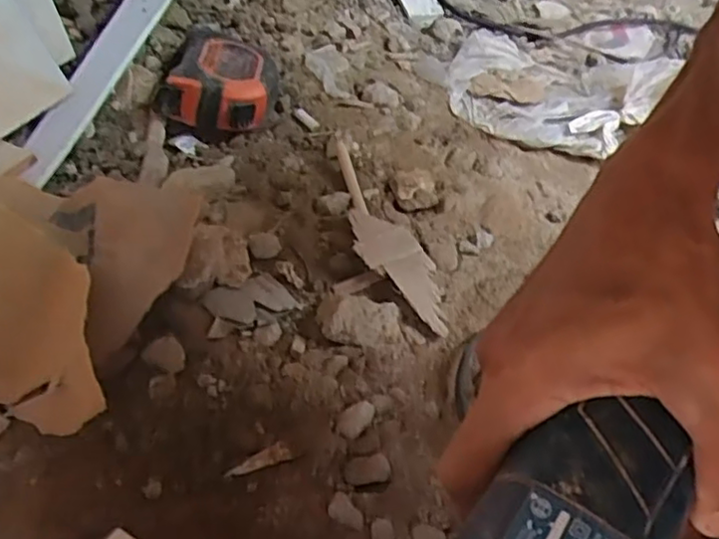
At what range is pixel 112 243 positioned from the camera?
1.364 feet

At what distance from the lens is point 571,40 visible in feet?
2.48

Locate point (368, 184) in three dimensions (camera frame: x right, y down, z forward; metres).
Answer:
(0.008, -0.069, 0.543)

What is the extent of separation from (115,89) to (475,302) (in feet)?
1.12

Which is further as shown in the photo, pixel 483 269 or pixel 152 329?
pixel 483 269

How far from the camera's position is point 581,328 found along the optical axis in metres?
0.23

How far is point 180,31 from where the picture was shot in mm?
626

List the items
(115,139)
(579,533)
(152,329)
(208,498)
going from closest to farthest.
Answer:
(579,533) → (208,498) → (152,329) → (115,139)

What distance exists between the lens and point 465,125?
24.21 inches

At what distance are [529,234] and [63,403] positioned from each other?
0.36 metres

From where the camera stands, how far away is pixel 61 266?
1.254 ft

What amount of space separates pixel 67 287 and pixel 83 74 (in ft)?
0.81

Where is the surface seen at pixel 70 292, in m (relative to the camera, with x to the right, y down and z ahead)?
(-0.155, 0.013, 0.361)

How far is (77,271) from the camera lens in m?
0.36

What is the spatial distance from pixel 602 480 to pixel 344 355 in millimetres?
236

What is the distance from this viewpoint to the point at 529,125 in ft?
2.02

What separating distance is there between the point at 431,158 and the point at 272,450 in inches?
11.88

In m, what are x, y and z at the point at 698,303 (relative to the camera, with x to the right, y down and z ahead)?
(0.114, 0.012, 0.226)

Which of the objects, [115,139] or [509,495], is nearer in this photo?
[509,495]

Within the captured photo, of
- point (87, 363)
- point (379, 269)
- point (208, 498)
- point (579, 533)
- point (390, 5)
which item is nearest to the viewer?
point (579, 533)

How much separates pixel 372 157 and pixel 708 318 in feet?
1.23

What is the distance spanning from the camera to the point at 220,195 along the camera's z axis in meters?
0.49
